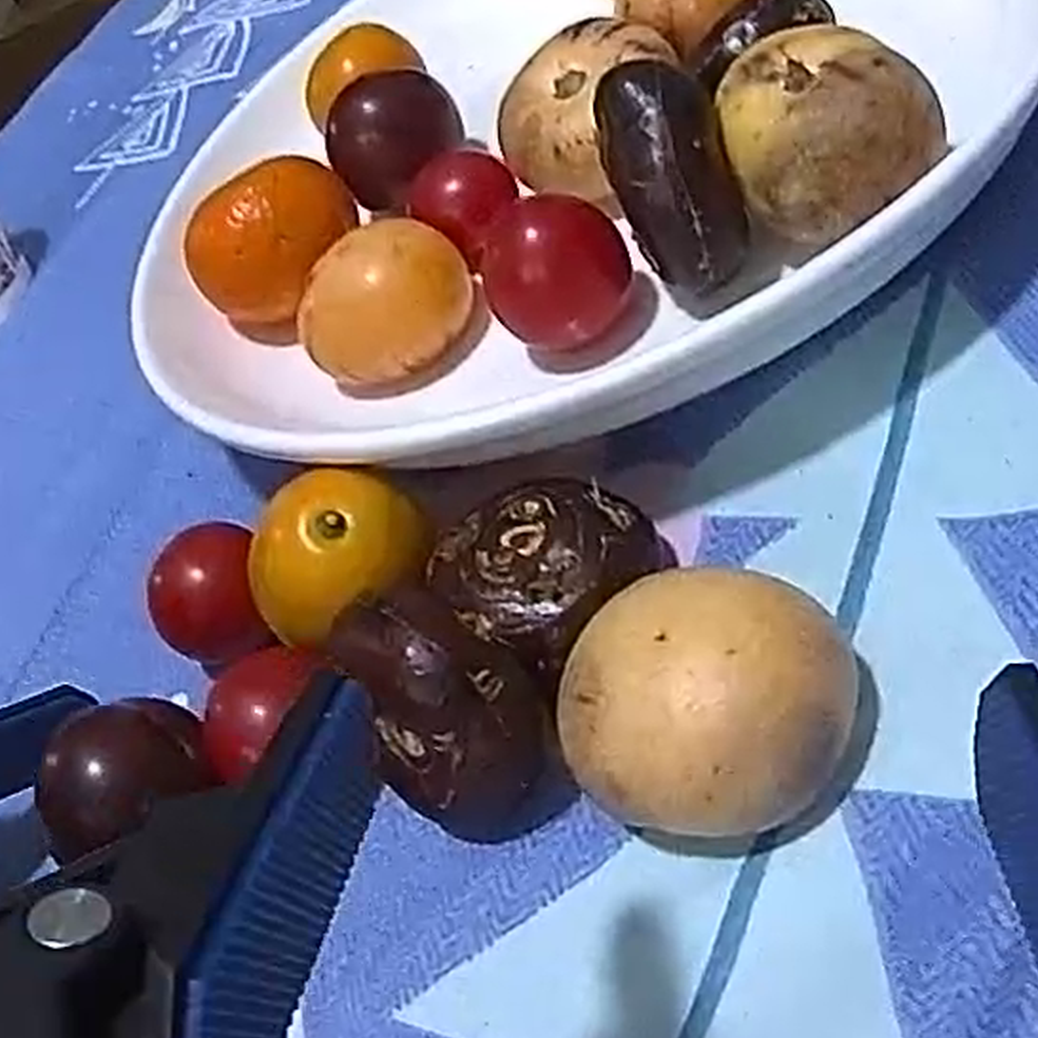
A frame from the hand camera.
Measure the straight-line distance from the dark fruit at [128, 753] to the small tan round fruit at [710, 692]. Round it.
Around 11 cm.
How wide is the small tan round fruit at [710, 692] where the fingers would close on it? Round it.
Around 4 cm.
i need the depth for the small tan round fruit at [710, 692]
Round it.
Around 16 cm.
